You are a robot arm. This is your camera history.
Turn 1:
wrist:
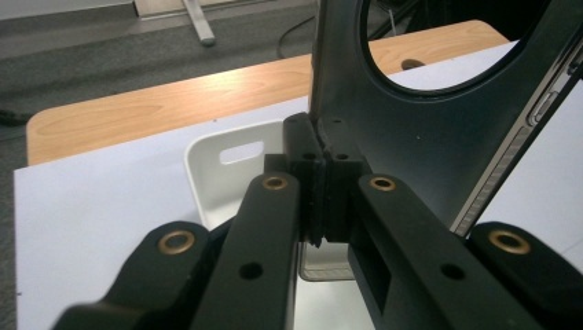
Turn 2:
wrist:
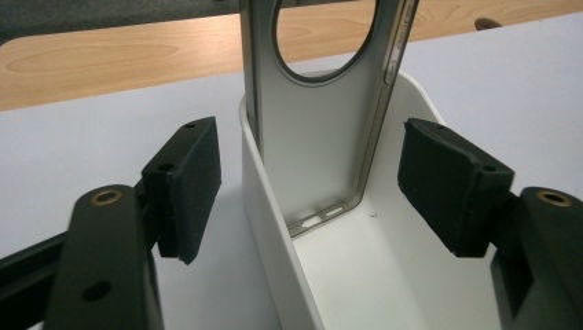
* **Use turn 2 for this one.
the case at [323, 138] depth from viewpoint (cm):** 16.4
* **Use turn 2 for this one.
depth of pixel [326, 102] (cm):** 14.8
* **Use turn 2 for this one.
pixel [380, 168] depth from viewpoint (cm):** 19.5
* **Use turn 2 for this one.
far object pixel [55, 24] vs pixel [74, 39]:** pixel [55, 24]
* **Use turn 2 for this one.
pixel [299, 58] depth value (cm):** 31.1
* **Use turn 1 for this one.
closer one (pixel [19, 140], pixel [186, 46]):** pixel [19, 140]
